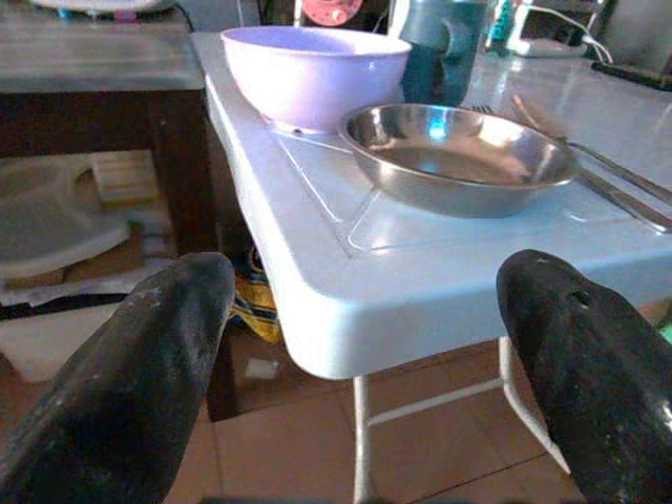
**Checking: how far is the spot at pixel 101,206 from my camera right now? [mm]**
It's 941 mm away.

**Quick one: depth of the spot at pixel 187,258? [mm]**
The camera is 89 mm from the spot at pixel 187,258.

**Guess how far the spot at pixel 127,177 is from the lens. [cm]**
Somewhere near 94.3 cm.

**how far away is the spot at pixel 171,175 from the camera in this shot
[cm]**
54.0 cm, roughly.

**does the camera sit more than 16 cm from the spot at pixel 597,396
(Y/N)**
N

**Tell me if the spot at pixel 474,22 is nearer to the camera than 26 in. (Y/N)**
Y

